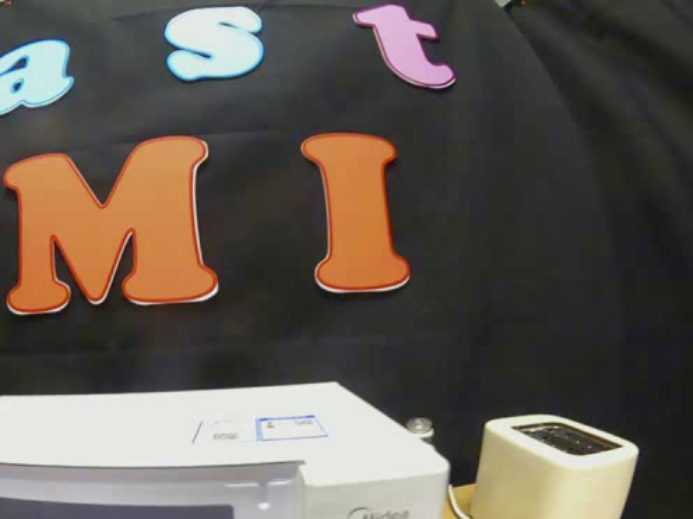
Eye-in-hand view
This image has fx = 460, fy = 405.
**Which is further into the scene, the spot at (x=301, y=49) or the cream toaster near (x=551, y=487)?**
the spot at (x=301, y=49)

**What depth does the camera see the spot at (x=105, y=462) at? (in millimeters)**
about 194mm

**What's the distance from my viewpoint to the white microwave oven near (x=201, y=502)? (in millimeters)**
about 200mm

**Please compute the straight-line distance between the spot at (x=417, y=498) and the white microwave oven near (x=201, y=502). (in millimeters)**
about 118mm

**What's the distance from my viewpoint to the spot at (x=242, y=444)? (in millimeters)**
about 242mm

